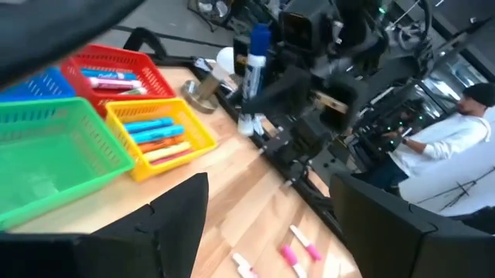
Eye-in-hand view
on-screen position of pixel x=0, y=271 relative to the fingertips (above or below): Below.
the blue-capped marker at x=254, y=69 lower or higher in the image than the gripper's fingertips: Higher.
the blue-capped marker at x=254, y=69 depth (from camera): 10 inches.
